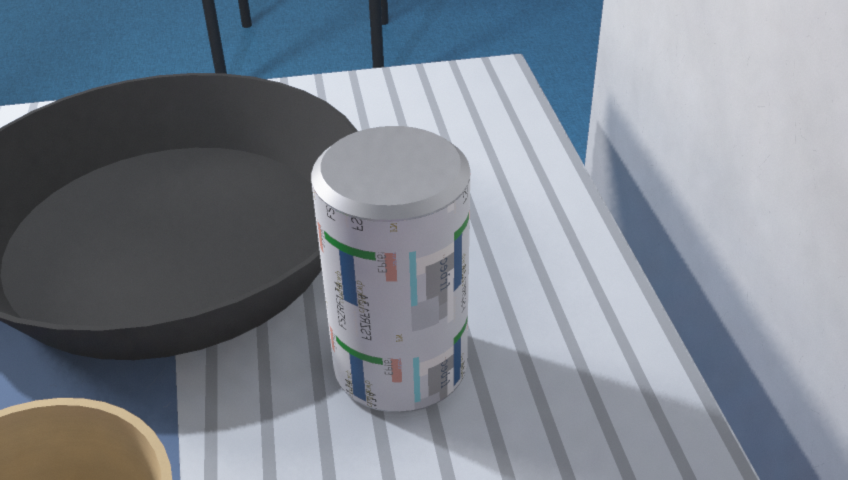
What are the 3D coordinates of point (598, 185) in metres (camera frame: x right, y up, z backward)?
(0.149, 0.046, -0.767)

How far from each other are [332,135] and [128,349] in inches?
7.32

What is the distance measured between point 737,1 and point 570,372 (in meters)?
0.23

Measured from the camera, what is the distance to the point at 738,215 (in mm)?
525

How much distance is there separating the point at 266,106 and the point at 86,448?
32.3 cm

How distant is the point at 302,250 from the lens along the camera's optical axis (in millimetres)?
514

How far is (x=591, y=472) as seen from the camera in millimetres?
397

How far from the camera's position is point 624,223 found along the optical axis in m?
0.72

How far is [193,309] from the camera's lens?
1.565 ft

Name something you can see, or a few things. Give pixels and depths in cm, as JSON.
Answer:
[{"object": "pan", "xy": [160, 212], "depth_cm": 54.4}]

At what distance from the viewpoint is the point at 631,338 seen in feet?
1.51

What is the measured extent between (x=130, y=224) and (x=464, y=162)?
0.25 m

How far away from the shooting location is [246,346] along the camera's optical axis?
18.16 inches

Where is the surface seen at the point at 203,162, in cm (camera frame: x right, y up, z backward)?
(-14.3, 5.0, -58.5)

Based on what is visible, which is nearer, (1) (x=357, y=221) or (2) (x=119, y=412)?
(2) (x=119, y=412)

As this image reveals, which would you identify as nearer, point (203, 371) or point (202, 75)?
point (203, 371)

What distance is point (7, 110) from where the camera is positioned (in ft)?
2.13

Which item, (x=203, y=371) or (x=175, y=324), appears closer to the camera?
(x=175, y=324)
